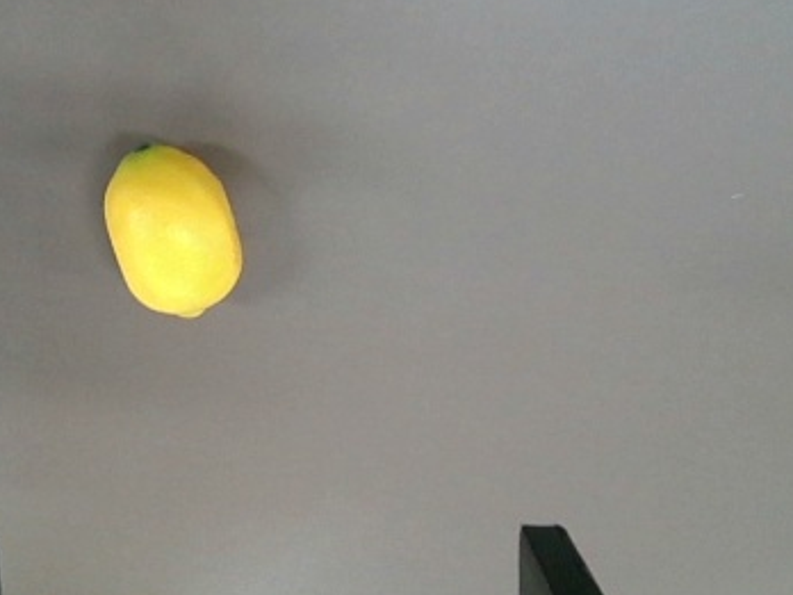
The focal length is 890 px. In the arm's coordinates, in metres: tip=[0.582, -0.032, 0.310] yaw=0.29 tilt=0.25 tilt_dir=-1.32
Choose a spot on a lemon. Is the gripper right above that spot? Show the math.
Lemon: at (167, 208)
Where the gripper would land: (294, 123)
Offset right in the picture ≈ -0.060 m
Offset up in the picture ≈ -0.029 m
Picture right, in the arm's axes = (cos(yaw), sin(yaw)) = (cos(0.29), sin(0.29)) = (0.958, 0.286)
Picture up, in the arm's axes = (-sin(yaw), cos(yaw)) = (-0.286, 0.958)
Move = offset right · picture right + offset up · picture up = -0.060 · (0.958, 0.286) + (-0.029) · (-0.286, 0.958) = (-0.049, -0.045) m
Goal = tip + move = (0.582, -0.032) + (-0.049, -0.045) = (0.533, -0.077) m
Distance to move = √((-0.049)² + (-0.045)²) = 0.067 m
Lined up (within 0.02 m)? 0.067 ≥ 0.02, so no
